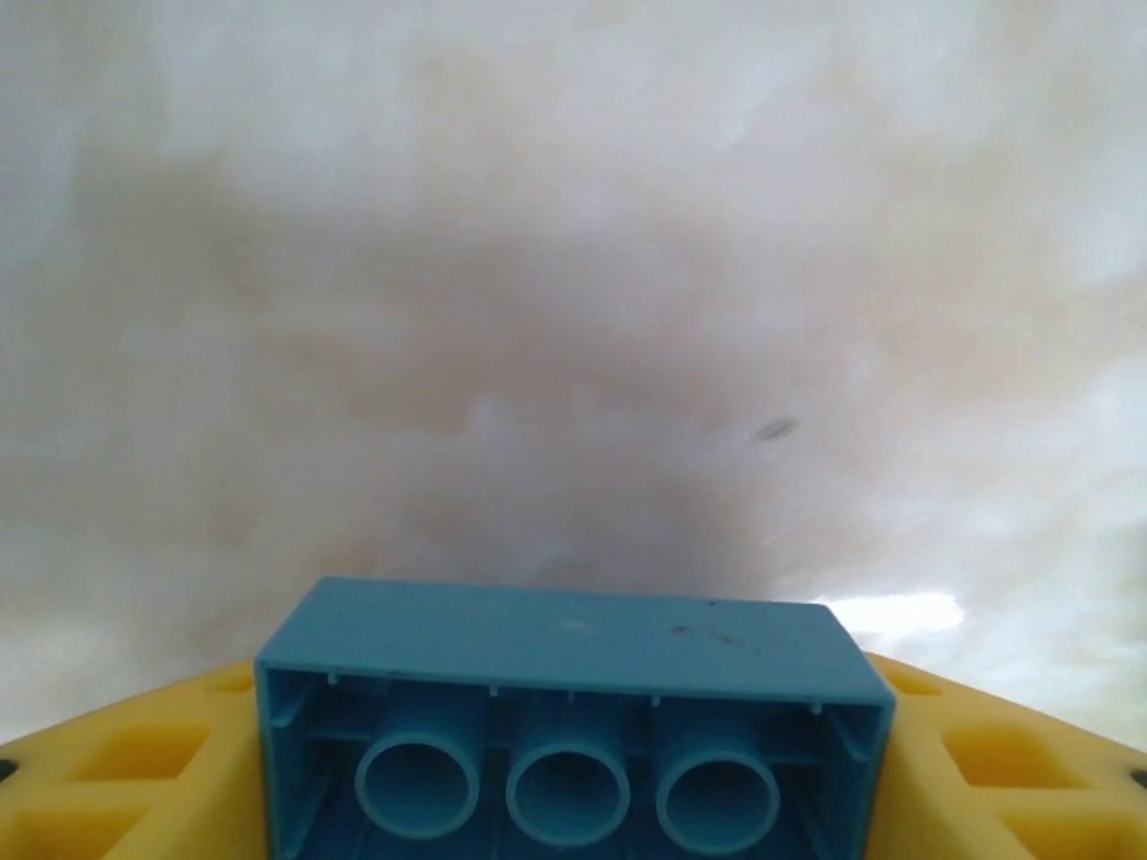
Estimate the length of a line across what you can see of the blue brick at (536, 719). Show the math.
True size ≈ 6.3 cm
Edge pixels: (260, 719), (889, 719)
Size in the image = 889 - 260 = 629 px
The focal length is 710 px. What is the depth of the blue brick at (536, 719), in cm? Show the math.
Distance = focal length · true size / size in the image = 710 · 6.3 / 629 = 7.1 cm
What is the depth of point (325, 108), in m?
0.10
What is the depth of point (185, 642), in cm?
10.9
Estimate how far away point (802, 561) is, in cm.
11.4
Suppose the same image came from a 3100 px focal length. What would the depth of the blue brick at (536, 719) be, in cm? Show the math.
Distance = focal length · true size / size in the image = 3100 · 6.3 / 629 = 31.0 cm
